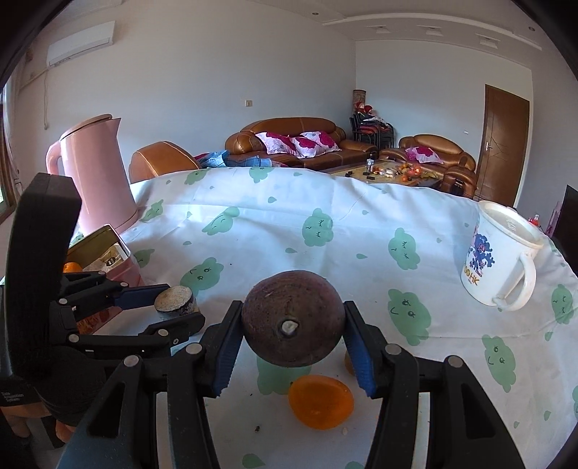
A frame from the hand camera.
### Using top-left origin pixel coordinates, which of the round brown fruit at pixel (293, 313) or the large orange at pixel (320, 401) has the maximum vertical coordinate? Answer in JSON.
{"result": "the large orange"}

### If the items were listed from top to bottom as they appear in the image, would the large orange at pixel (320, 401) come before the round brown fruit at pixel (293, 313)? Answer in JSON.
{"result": "no"}

